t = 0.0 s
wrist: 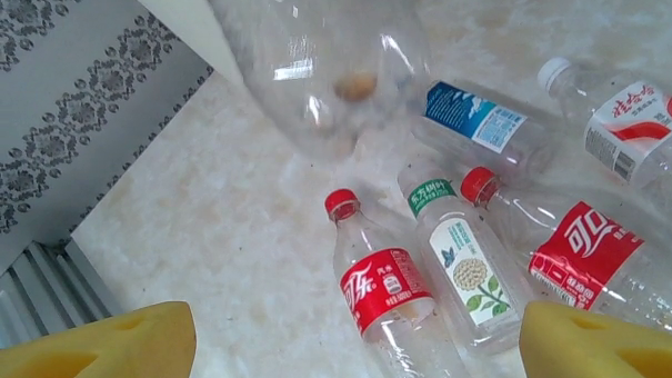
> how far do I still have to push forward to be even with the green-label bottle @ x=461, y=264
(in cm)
17.5 cm
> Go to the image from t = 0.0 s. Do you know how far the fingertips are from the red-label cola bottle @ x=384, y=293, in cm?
23.3 cm
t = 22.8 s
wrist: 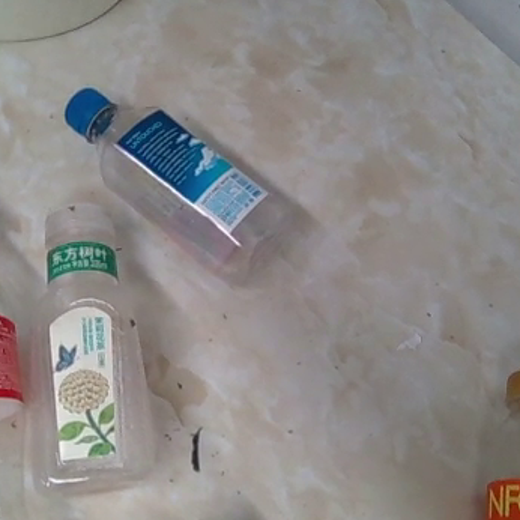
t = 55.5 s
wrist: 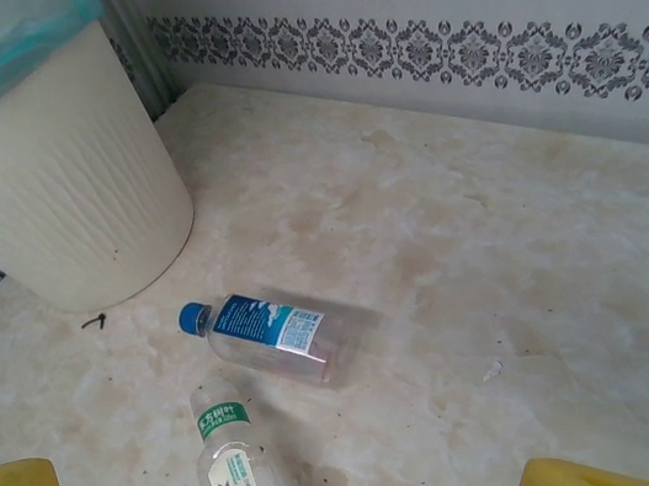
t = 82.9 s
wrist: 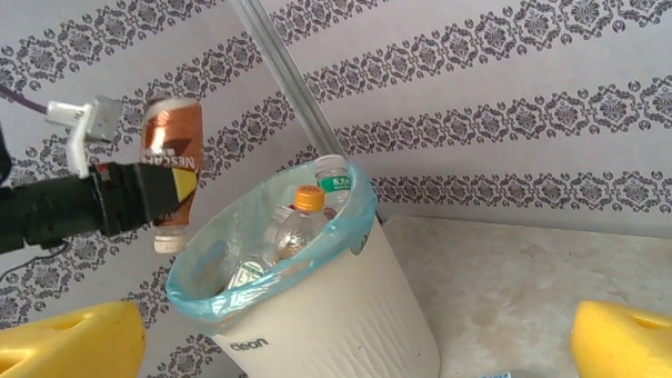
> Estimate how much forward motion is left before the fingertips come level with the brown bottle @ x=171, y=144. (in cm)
34.7 cm
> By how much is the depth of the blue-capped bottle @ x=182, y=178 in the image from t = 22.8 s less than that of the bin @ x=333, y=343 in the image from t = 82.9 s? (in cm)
10.5 cm
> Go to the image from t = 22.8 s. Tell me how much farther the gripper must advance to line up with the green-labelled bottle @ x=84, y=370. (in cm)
17.6 cm
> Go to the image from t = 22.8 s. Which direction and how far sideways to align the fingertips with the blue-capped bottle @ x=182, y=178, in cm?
left 4.3 cm
